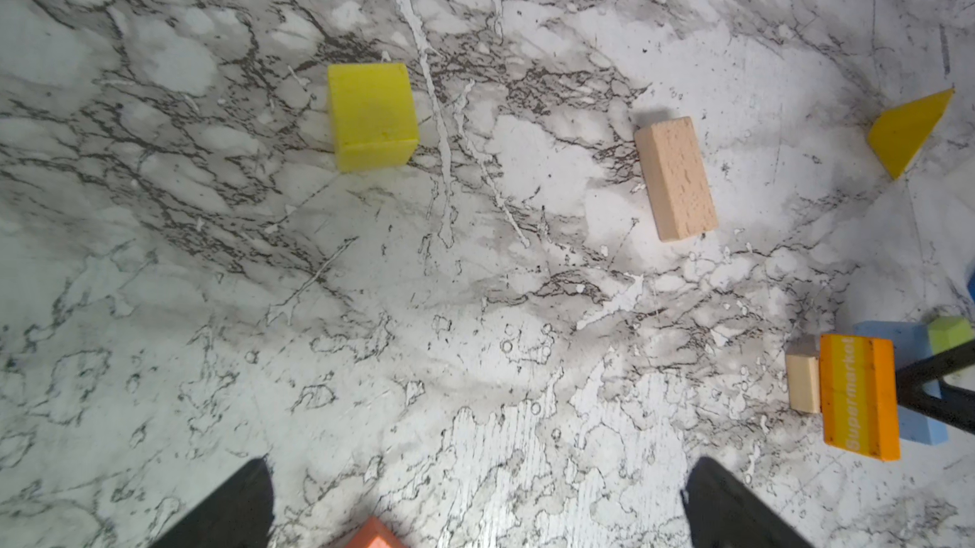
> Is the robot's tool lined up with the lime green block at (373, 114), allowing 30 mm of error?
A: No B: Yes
A
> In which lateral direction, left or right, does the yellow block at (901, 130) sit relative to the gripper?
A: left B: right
B
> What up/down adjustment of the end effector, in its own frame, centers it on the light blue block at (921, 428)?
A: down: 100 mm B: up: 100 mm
A
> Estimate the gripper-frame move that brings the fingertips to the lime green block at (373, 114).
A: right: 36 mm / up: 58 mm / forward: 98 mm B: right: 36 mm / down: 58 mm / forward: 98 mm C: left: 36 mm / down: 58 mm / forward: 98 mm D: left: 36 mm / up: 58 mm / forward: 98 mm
D
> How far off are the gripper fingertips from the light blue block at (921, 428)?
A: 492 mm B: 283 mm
B
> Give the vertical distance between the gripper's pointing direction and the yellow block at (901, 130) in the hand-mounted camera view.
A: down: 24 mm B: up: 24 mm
B
